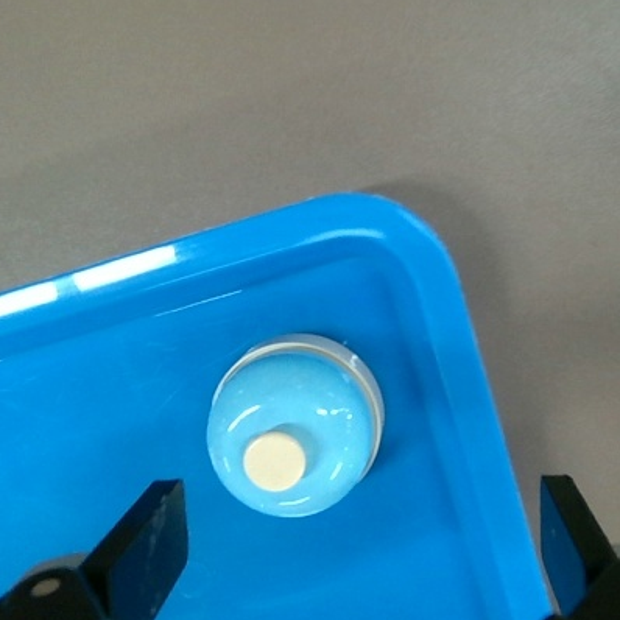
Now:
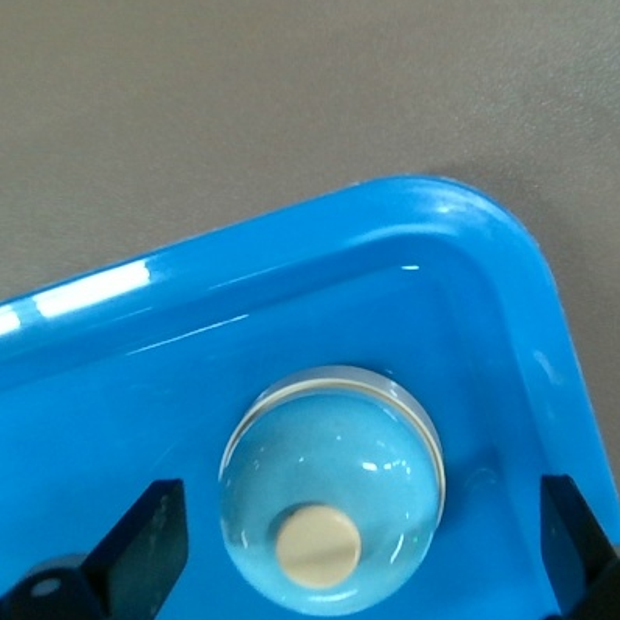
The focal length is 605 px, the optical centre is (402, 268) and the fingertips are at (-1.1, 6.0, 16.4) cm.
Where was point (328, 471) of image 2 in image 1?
[288, 411]
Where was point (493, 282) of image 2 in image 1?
[414, 276]
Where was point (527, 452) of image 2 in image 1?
[442, 410]
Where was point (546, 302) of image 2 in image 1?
[452, 294]
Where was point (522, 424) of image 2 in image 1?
[438, 388]
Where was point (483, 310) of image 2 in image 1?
[412, 297]
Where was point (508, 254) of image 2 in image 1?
[425, 257]
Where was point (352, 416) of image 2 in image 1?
[311, 372]
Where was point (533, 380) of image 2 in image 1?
[442, 354]
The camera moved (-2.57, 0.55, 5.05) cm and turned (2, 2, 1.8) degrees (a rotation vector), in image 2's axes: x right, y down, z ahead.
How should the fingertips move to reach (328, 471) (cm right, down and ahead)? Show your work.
Match in image 1: (288, 411)
Lens distortion: small
Corrected for the turn = (288, 411) rotated by (-2, -2, -1.8) degrees = (270, 439)
Disparity in x = 270 − 328 = -58 px
Pixels from centre = 270 − 402 = -132 px
Depth = (focal length × move right − pixels from centre × move ahead) / disparity = (605 × (-2.57) − (-132) × 5.05) / (-58) = (-1554.85 − (-666.6)) / (-58) = -888.25 / (-58) = 15.3 cm
Right of the camera = (x − centre x) × depth / focal length = (328 − 402) × 15.3 / 605 = -1.9 cm
Down from the camera = (y − centre y) × depth / focal length = (471 − 268) × 15.3 / 605 = 5.1 cm
Offset = (right, down, depth) − fingertips = (-1.9, 5.1, 15.3) − (-1.1, 6.0, 16.4) = (-0.8, -0.9, -1.1) cm
Between the fingers? maybe
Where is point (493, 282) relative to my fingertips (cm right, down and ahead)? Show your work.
Match in image 1: (414, 276)
Lens distortion: small
Corrected for the turn = (414, 276) rotated by (-2, -2, -1.8) degrees = (393, 297)
Disparity in x = 393 − 493 = -100 px
Pixels from centre = 393 − 402 = -9 px
Depth = (focal length × move right − pixels from centre × move ahead) / disparity = (605 × (-2.57) − (-9) × 5.05) / (-100) = (-1554.85 − (-45.45)) / (-100) = -1509.4 / (-100) = 15.1 cm
Right of the camera = (x − centre x) × depth / focal length = (493 − 402) × 15.1 / 605 = 2.3 cm
Down from the camera = (y − centre y) × depth / focal length = (282 − 268) × 15.1 / 605 = 0.3 cm
Offset = (right, down, depth) − fingertips = (2.3, 0.3, 15.1) − (-1.1, 6.0, 16.4) = (3.4, -5.7, -1.3) cm
Between the fingers? no
